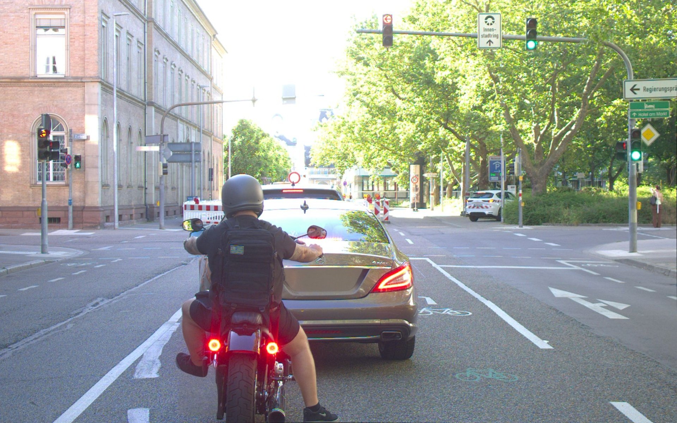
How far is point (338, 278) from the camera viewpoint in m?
9.71

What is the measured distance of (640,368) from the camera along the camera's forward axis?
1058cm

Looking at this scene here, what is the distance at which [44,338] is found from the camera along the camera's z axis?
13020 mm

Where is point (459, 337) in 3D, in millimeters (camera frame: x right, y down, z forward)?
(1287, 1352, 12623)

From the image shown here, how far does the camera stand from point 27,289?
19.4m

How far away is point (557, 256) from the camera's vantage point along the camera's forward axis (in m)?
29.3

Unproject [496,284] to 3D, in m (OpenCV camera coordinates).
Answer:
(2.64, 1.28, 19.93)

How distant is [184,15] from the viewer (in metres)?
69.8

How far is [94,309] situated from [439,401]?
832 cm

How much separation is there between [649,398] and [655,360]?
2.31 metres

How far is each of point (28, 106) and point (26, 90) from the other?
667 mm

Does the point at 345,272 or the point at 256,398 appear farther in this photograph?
the point at 345,272

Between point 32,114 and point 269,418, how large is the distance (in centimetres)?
4297

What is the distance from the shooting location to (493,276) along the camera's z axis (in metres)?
21.9

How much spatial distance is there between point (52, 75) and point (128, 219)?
21.2 feet

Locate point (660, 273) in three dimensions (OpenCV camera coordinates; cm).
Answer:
(652, 131, 2426)

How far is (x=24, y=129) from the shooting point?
4831cm

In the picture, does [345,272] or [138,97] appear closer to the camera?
[345,272]

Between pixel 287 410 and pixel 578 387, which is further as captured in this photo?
pixel 578 387

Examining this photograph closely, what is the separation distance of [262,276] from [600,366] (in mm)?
4696

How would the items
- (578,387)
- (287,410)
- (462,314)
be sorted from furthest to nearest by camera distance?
(462,314) → (578,387) → (287,410)

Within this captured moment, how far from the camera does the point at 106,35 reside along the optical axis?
4821 centimetres

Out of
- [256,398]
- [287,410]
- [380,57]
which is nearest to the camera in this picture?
[256,398]
